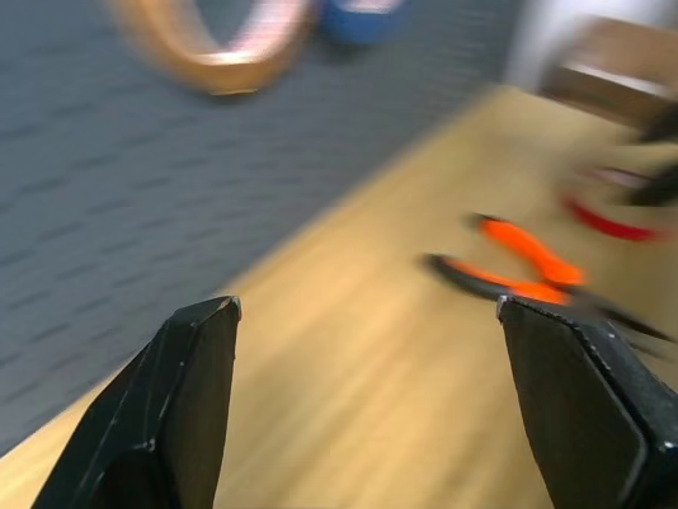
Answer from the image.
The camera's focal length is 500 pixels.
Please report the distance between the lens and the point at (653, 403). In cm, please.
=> 6.5 cm
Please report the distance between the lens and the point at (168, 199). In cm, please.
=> 27.6 cm
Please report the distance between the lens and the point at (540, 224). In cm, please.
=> 40.7 cm
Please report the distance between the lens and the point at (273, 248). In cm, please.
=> 37.6 cm
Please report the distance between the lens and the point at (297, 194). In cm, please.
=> 38.5 cm
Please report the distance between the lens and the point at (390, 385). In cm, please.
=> 29.2 cm
